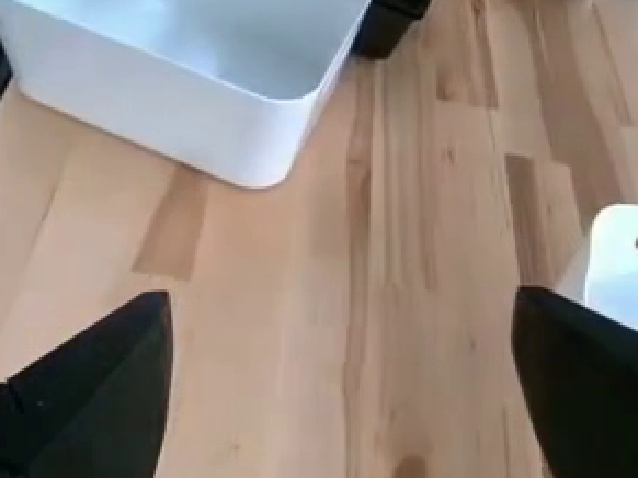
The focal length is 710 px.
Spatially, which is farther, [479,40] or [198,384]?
[479,40]

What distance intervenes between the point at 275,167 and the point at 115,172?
0.090m

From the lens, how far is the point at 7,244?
0.358 meters

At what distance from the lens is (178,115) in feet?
1.225

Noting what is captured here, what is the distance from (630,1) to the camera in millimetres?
589

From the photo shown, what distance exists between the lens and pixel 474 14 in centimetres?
54.2

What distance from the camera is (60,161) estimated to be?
39.3 centimetres

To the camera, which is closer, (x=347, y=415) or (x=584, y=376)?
(x=584, y=376)

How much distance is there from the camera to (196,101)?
0.360m

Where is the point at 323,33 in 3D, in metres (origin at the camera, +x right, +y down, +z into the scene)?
(0.003, -0.128, 0.440)

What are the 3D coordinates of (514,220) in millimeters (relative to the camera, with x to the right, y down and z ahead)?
(116, -11, 431)

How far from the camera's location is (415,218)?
418 millimetres

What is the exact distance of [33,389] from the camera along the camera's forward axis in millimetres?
72

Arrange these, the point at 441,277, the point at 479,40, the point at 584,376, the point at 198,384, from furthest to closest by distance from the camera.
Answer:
the point at 479,40 > the point at 441,277 > the point at 198,384 > the point at 584,376

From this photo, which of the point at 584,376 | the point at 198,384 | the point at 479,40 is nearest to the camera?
the point at 584,376

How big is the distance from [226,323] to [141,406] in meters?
0.272

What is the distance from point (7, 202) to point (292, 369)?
0.174 m

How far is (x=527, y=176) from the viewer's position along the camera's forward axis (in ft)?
1.491

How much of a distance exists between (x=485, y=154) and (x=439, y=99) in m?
0.052

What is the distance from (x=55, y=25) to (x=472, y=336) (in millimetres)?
267

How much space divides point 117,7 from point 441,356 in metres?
0.304

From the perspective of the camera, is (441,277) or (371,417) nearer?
(371,417)

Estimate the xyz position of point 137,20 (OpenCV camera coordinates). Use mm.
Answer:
(-121, -145, 463)
